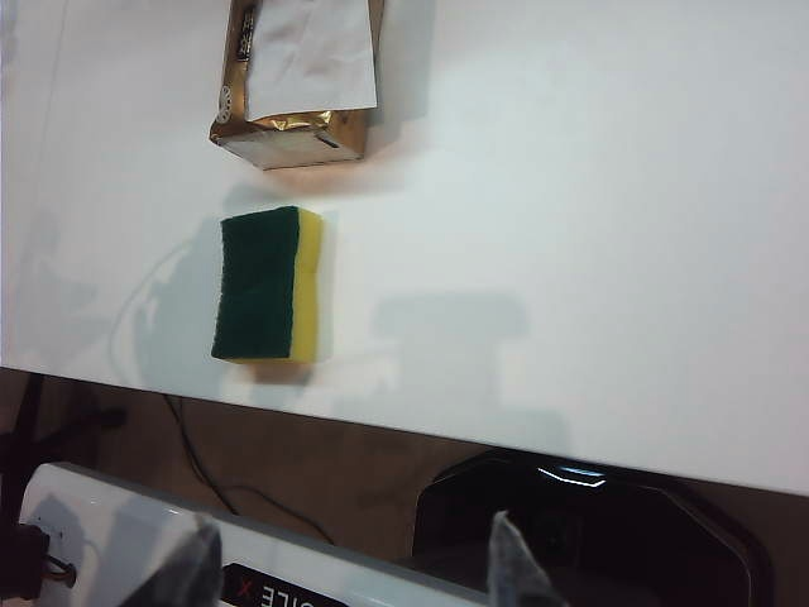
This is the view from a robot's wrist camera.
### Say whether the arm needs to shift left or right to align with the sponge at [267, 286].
Left.

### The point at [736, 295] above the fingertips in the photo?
Yes.

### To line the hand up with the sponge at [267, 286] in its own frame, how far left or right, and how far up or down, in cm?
Left by 9.4cm, down by 11.1cm.

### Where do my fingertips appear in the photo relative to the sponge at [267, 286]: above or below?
Below.

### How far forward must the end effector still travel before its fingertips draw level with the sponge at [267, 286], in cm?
Around 27.0cm.

